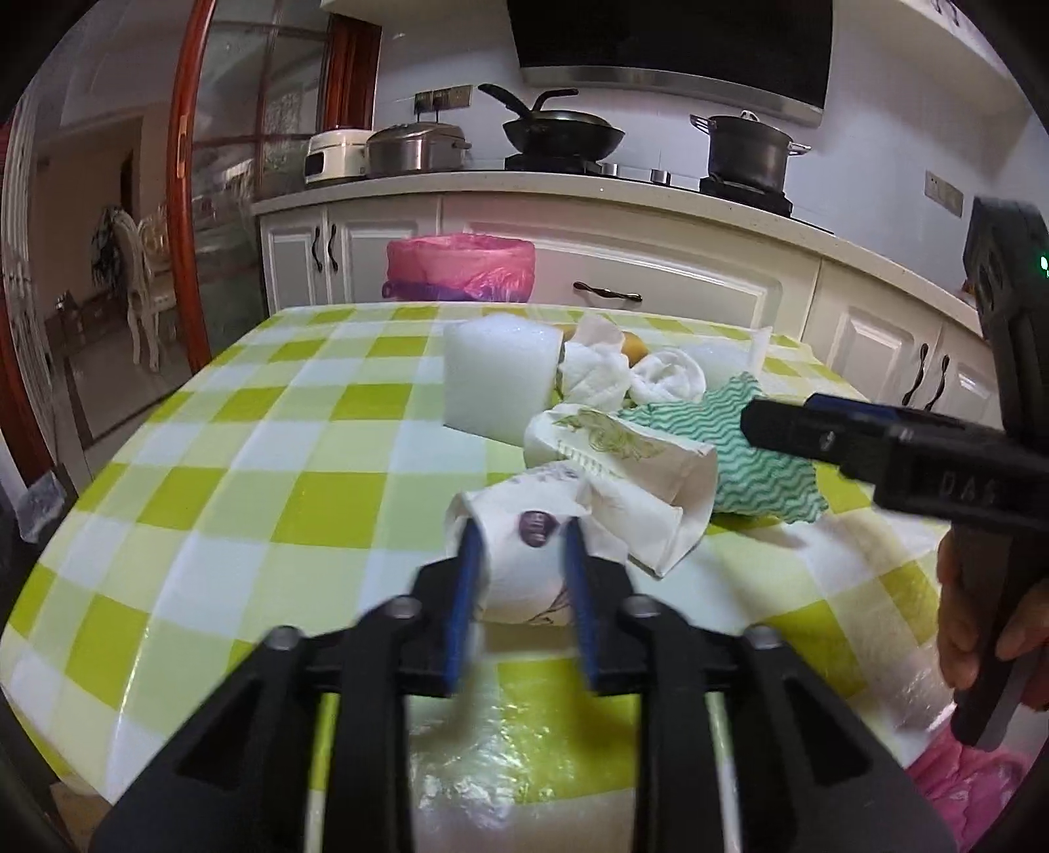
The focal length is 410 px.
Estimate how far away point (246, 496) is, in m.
0.19
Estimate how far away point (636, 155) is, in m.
0.99
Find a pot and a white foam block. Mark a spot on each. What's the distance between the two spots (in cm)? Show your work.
Pot: pixel (752, 152), depth: about 59.7 cm
White foam block: pixel (500, 359), depth: about 23.0 cm
Offset across the image: about 73.8 cm
Depth offset = 59.7 - 23.0 = 36.7 cm
Distance = sqrt(offset across the image^2 + depth offset^2) = sqrt(73.8^2 + 36.7^2) = 82.4 cm
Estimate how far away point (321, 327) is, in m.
0.43
